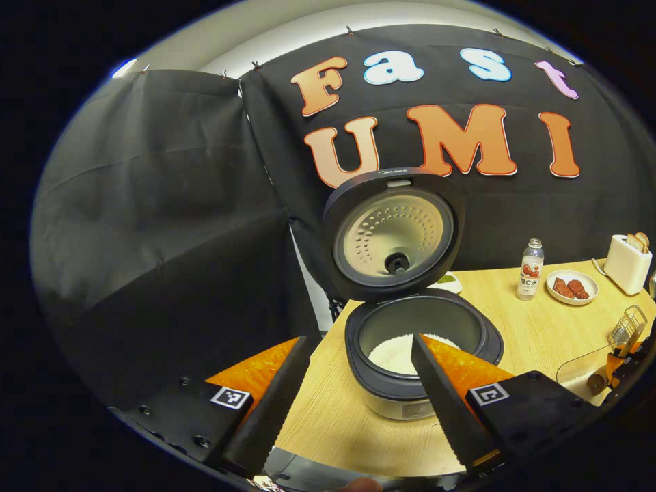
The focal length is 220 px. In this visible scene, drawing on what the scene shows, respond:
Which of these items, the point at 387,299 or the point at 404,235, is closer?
the point at 404,235

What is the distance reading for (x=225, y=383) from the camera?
0.249 ft

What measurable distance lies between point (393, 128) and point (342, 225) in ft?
1.932

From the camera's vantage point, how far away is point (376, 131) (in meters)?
0.672

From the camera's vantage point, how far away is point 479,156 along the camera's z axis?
20.90 inches

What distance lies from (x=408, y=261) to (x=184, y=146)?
812mm

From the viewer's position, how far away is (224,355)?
2.067 feet

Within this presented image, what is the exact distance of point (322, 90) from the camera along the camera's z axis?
69.7 centimetres

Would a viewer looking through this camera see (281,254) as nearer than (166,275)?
No

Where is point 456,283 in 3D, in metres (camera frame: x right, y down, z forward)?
(0.403, 0.138, 0.598)

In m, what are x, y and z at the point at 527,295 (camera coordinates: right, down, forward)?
(0.537, 0.155, 0.395)

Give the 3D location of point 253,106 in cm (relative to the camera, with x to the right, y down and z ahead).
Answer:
(-40.6, -79.4, 85.1)

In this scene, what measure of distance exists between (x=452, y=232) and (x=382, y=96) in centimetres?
66.2

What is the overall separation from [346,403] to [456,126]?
893 mm

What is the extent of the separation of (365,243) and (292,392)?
0.870ft

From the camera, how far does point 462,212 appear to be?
0.278m

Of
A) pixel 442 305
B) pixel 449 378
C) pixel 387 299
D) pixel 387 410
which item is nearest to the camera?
pixel 449 378

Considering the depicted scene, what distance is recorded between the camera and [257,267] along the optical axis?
0.846 meters

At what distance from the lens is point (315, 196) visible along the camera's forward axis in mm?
976

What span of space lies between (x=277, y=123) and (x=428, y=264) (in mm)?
966

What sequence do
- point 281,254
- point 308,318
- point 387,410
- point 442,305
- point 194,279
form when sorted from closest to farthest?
1. point 387,410
2. point 442,305
3. point 194,279
4. point 281,254
5. point 308,318

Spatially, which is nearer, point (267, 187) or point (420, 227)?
point (420, 227)

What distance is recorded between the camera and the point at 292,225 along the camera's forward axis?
1.060m
